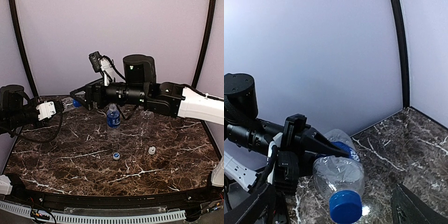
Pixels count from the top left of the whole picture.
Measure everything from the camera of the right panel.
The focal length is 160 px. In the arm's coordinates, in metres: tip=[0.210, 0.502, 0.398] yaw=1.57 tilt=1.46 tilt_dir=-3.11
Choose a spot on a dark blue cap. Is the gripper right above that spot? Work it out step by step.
Dark blue cap: pixel (345, 206)
Where the gripper would land: (347, 216)
Error right in the image ≈ 0.000 m
Error up in the image ≈ 0.007 m
Image right, in the arm's axes = (cos(yaw), sin(yaw)) = (cos(1.57), sin(1.57)) = (0.001, 1.000)
Image up, in the arm's axes = (-sin(yaw), cos(yaw)) = (-1.000, 0.001)
Move = error right × image right + error up × image up = 0.000 × (0.001, 1.000) + 0.007 × (-1.000, 0.001) = (-0.007, 0.000) m
Goal = tip + move = (0.210, 0.502) + (-0.007, 0.000) = (0.203, 0.502) m
Length of the move = √((-0.007)² + 0.000²) = 0.007 m
Lined up (within 0.02 m)? 0.007 < 0.02, so yes
